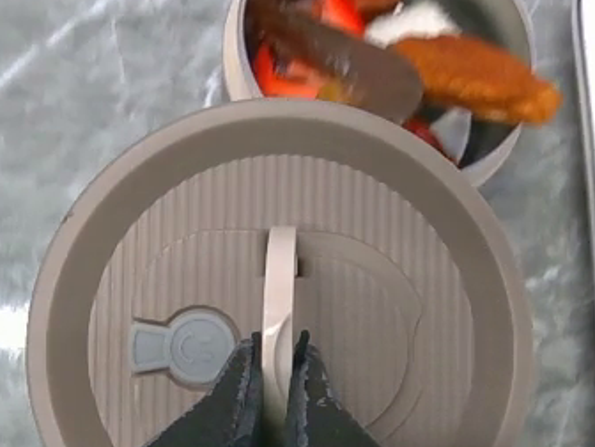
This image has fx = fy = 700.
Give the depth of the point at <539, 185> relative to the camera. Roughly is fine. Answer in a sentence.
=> As far as I can tell, the point at <539, 185> is 31 cm from the camera.
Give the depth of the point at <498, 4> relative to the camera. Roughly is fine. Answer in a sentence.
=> As far as I can tell, the point at <498, 4> is 27 cm from the camera.
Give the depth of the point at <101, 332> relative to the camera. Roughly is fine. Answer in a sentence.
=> As far as I can tell, the point at <101, 332> is 16 cm from the camera.
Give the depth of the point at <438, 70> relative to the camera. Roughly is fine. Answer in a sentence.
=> As far as I can tell, the point at <438, 70> is 25 cm from the camera.
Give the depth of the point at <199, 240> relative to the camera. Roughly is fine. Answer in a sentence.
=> As far as I can tell, the point at <199, 240> is 17 cm from the camera.
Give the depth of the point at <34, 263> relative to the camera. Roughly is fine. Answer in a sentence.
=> As far as I can tell, the point at <34, 263> is 26 cm from the camera.
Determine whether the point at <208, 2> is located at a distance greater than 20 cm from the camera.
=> Yes
